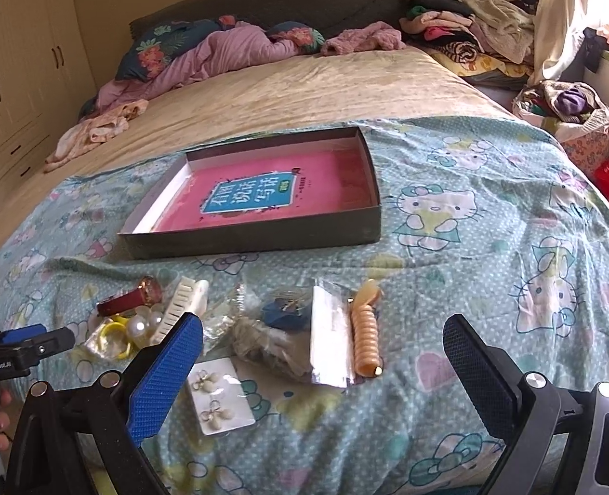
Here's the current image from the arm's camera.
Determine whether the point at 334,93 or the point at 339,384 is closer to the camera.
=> point at 339,384
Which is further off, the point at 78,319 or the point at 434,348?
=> point at 78,319
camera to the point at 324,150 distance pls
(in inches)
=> 17.7
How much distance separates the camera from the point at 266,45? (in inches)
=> 50.5
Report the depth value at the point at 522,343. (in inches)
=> 6.9
